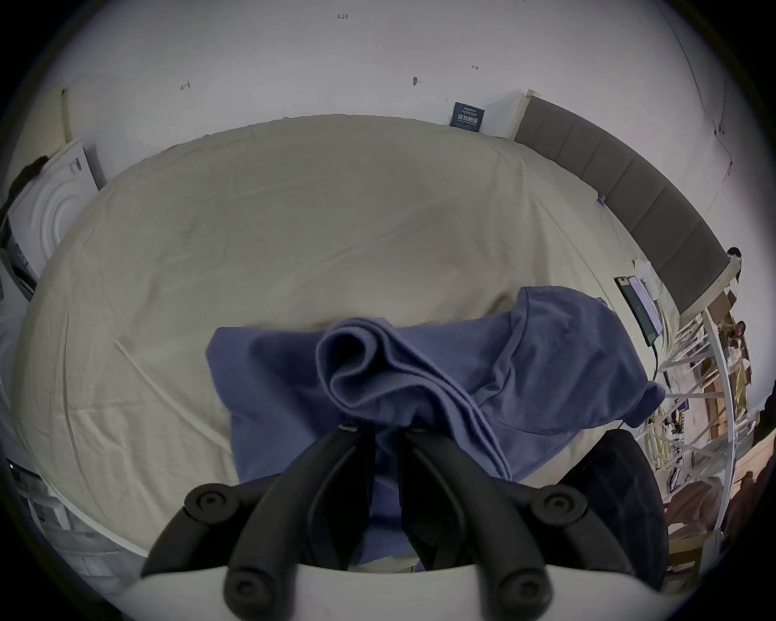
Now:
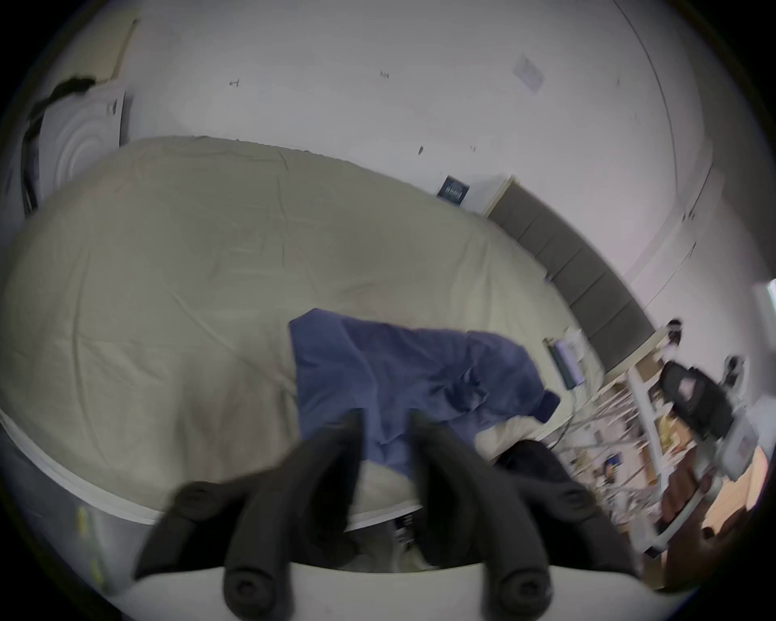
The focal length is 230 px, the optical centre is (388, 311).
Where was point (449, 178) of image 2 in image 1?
[458, 105]
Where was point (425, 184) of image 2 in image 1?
[433, 117]
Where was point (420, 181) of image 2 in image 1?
[426, 115]
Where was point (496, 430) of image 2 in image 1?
[571, 445]
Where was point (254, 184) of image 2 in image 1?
[212, 172]
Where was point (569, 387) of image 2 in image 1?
[649, 341]
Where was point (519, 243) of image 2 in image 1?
[557, 163]
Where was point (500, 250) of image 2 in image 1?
[538, 171]
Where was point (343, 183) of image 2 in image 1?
[323, 135]
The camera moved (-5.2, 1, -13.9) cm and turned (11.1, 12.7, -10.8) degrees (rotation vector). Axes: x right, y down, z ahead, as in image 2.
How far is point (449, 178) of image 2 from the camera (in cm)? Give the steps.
In image 1: (458, 105)
Lens distortion: too large to triangulate
Depth: about 116.3 cm
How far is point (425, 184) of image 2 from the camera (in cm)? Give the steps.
In image 1: (433, 117)
Lens distortion: too large to triangulate
Depth: about 116.6 cm
